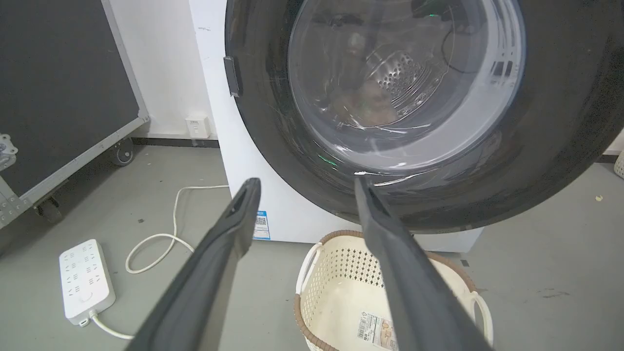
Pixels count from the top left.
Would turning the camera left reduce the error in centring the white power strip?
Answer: yes
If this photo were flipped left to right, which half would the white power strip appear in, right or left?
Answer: right
